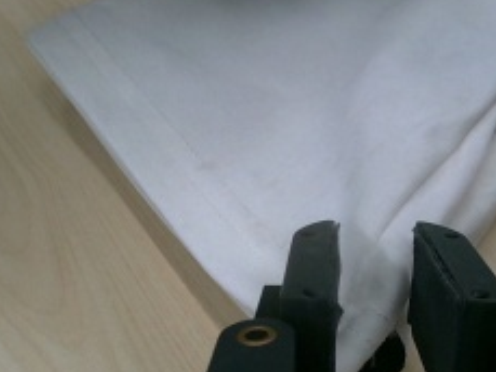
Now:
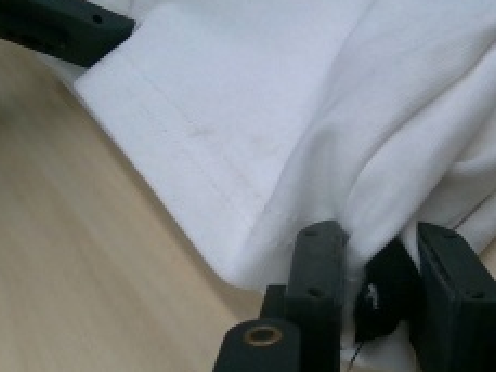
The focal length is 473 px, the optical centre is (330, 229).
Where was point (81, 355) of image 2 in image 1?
[106, 244]
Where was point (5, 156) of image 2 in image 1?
[39, 84]
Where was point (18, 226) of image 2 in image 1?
[50, 140]
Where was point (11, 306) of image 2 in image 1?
[42, 203]
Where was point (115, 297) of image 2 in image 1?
[140, 202]
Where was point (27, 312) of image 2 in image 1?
[56, 209]
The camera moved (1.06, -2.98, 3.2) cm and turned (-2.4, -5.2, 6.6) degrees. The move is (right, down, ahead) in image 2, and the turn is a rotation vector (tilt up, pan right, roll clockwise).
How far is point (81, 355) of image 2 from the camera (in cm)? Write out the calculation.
Match in image 1: (106, 244)
Lens distortion: small
Corrected for the turn = (106, 244) rotated by (2.4, 5.2, -6.6) degrees = (159, 246)
Disparity in y = 246 - 355 = -109 px
Pixels from centre = 246 - 229 = 17 px
Depth = (focal length * move down - pixels from centre * move ahead) / disparity = (473 * (-2.98) - 17 * 3.2) / (-109) = (-1409.54 - 54.4) / (-109) = -1463.94 / (-109) = 13.4 cm
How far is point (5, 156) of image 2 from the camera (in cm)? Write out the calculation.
Match in image 1: (39, 84)
Lens distortion: small
Corrected for the turn = (39, 84) rotated by (2.4, 5.2, -6.6) degrees = (77, 101)
Disparity in x = 77 - 5 = 72 px
Pixels from centre = 77 - 330 = -253 px
Depth = (focal length * move right - pixels from centre * move ahead) / disparity = (473 * 1.06 - (-253) * 3.2) / 72 = (501.38 - (-809.6)) / 72 = 1310.98 / 72 = 18.2 cm
